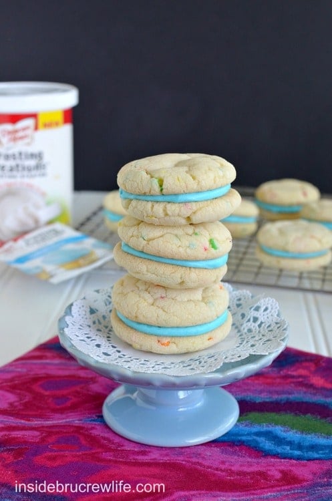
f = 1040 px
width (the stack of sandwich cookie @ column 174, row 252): 5.9 cm.
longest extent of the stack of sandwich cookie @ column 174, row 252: 10.5 cm.
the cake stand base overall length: 7.4 cm.
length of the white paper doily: 12.1 cm.
